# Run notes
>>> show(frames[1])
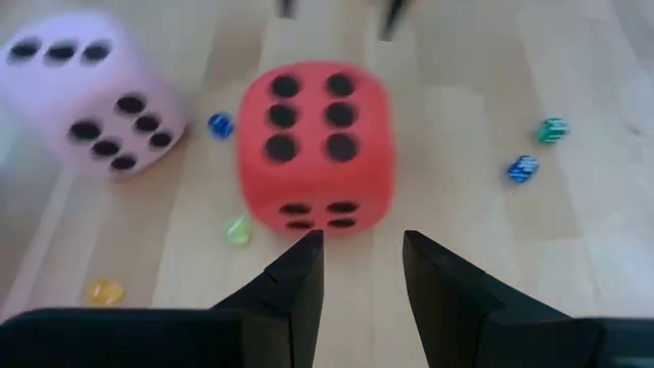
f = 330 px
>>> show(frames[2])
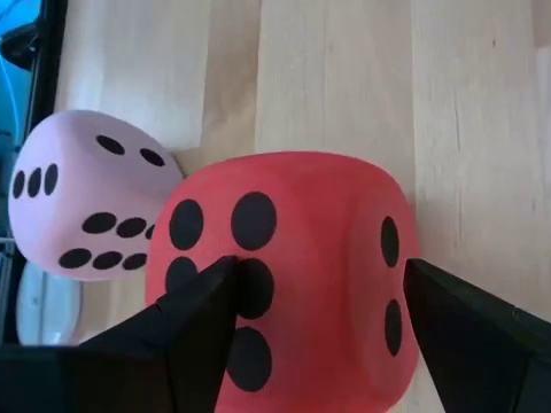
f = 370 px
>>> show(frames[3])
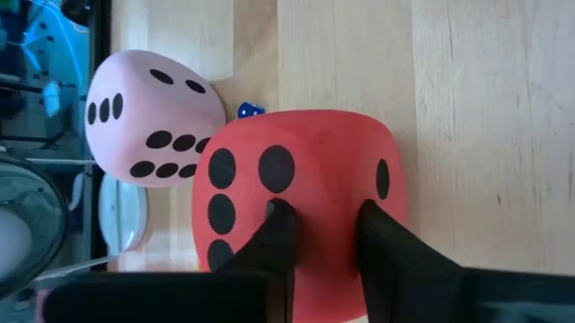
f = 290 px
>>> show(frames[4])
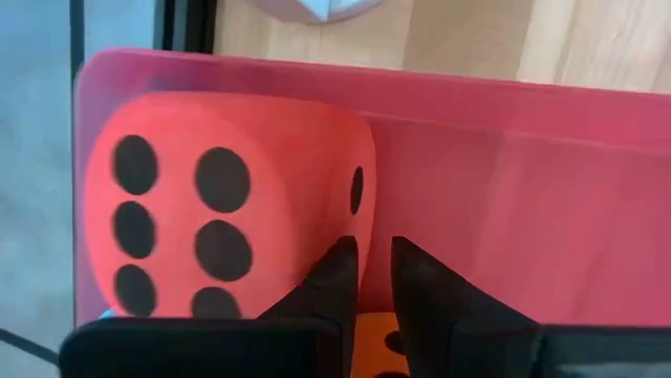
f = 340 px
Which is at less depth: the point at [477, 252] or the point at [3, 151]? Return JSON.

{"estimate": "point at [477, 252]"}

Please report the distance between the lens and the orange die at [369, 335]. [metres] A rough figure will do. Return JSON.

{"estimate_m": 0.13}

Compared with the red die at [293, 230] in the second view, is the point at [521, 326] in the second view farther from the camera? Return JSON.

{"estimate": false}

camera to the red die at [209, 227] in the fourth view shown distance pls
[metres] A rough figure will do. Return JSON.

{"estimate_m": 0.09}

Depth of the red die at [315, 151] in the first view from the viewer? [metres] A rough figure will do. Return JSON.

{"estimate_m": 0.16}

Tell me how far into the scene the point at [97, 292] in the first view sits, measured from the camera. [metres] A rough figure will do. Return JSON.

{"estimate_m": 0.21}

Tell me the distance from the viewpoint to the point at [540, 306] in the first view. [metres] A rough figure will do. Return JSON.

{"estimate_m": 0.06}

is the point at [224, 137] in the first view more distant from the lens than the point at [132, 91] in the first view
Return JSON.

{"estimate": true}

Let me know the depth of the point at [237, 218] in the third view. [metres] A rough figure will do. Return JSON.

{"estimate_m": 0.11}

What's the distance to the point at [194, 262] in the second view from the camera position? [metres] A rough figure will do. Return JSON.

{"estimate_m": 0.11}

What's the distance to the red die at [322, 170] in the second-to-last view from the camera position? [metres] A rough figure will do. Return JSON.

{"estimate_m": 0.10}

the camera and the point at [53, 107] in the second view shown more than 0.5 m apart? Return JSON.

{"estimate": false}

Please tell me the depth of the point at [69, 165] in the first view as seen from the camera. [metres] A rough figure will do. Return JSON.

{"estimate_m": 0.21}

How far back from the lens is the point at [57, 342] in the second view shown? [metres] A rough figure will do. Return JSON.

{"estimate_m": 0.26}

